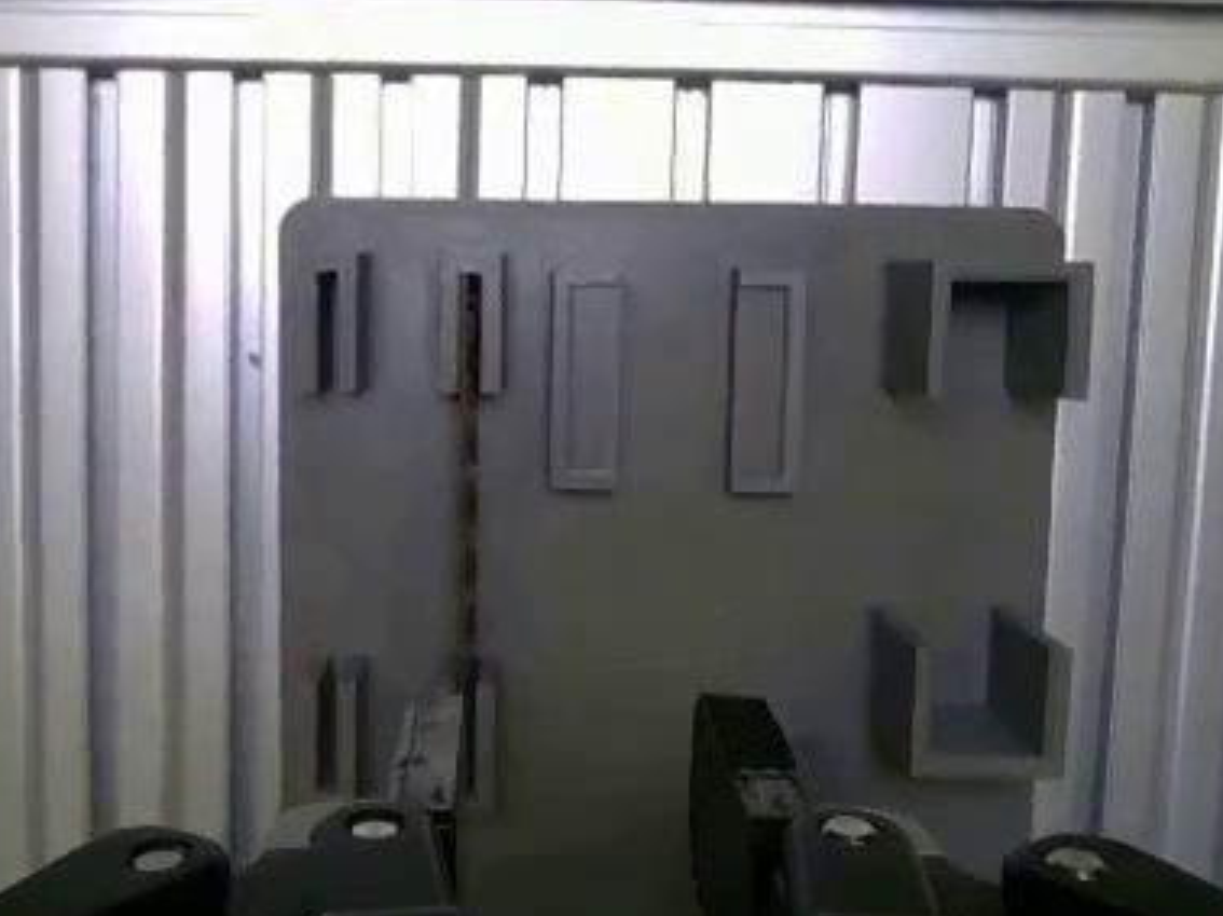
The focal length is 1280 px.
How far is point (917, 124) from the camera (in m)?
0.339
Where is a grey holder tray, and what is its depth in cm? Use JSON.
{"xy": [765, 419], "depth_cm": 33.3}
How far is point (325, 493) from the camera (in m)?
0.344
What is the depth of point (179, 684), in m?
0.358
